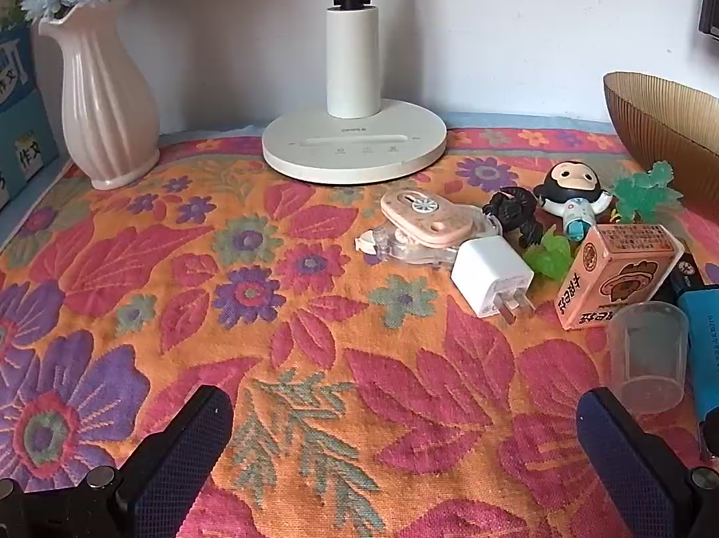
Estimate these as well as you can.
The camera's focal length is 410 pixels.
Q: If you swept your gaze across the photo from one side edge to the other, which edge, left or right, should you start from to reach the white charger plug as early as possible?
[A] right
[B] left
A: [A]
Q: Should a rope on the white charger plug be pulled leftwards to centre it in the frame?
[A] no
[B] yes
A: [B]
